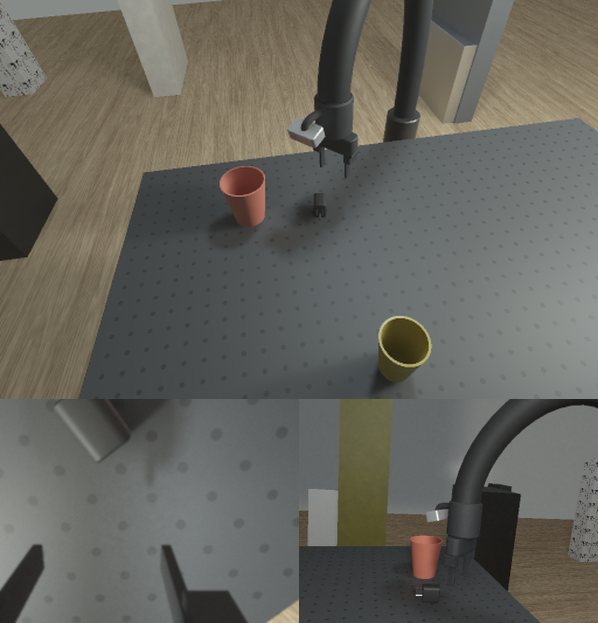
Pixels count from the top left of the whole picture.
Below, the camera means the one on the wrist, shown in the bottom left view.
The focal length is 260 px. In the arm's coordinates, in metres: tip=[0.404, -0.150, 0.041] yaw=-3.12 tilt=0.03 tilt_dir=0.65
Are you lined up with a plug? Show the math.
Plug: pixel (88, 416)
Spot straight below the gripper: (111, 510)
Gap right in the image ≈ -0.009 m
Gap up in the image ≈ 0.066 m
Image right, in the arm's axes = (cos(yaw), sin(yaw)) = (cos(-3.12), sin(-3.12)) = (-1.000, -0.022)
Image up, in the arm's axes = (-sin(yaw), cos(yaw)) = (0.022, -1.000)
Move = gap right · image right + gap up · image up = -0.009 · (-1.000, -0.022) + 0.066 · (0.022, -1.000) = (0.010, -0.066) m
New position = tip + move = (0.404, -0.150) + (0.010, -0.066) = (0.414, -0.216) m
Distance to move = √(0.010² + (-0.066)²) = 0.067 m
Lined up (within 0.02 m)? 0.067 ≥ 0.02, so no
